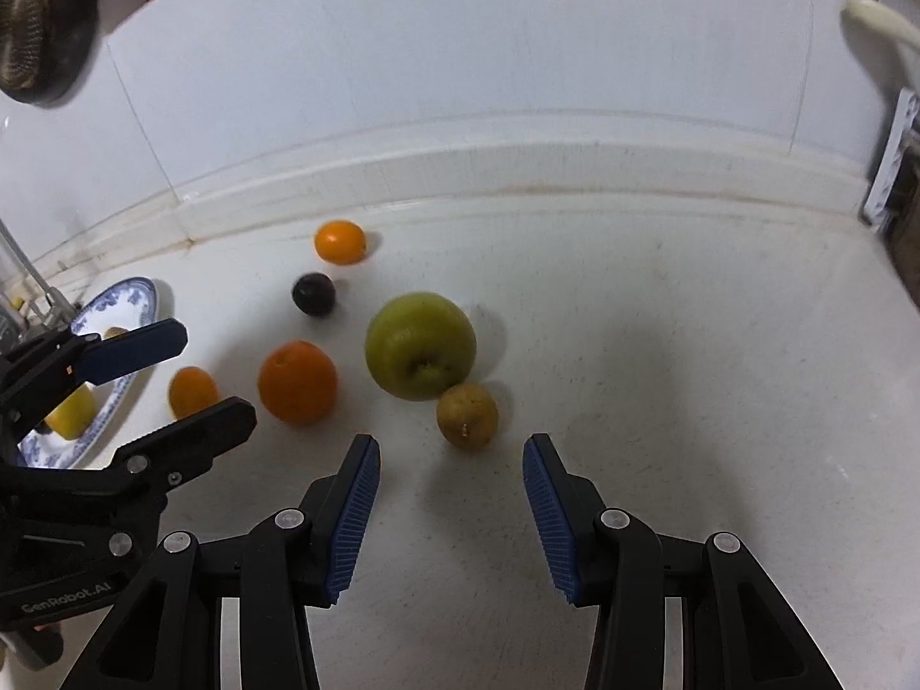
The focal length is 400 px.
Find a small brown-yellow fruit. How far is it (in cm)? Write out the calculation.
Location: (468, 414)
Opposite edges: (449, 389), (486, 444)
Apparent span = sqrt((486 - 449)**2 + (444 - 389)**2) = 66 px
Actual span ~ 2.7 cm
Depth = focal length * actual span / apparent span = 400 * 2.7 / 66 = 16.4 cm
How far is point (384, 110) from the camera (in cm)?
25.5
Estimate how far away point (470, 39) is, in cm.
20.9
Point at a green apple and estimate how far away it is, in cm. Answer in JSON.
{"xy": [421, 344], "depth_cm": 15.6}
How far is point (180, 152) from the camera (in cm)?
27.1
